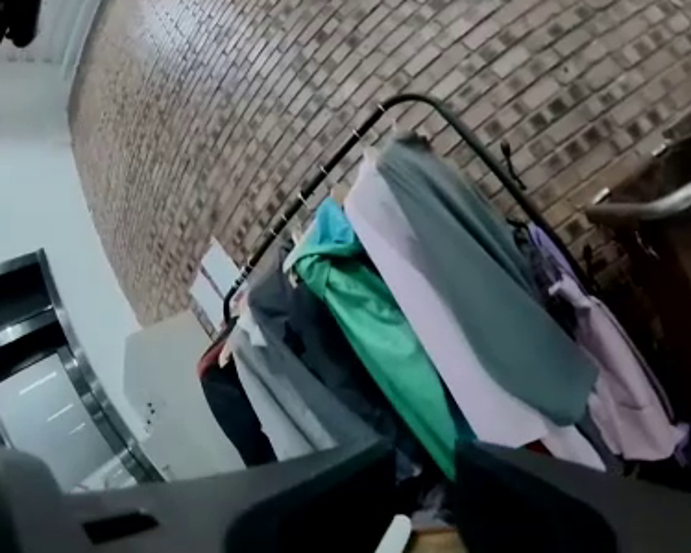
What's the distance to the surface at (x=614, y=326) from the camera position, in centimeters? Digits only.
32.9
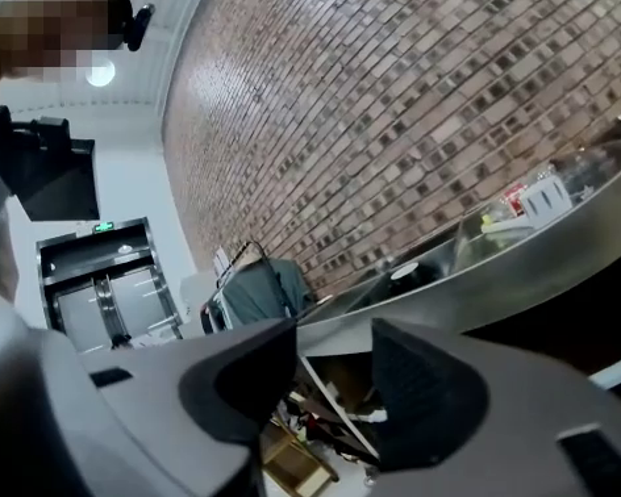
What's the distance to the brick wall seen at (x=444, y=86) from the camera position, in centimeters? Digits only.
42.9
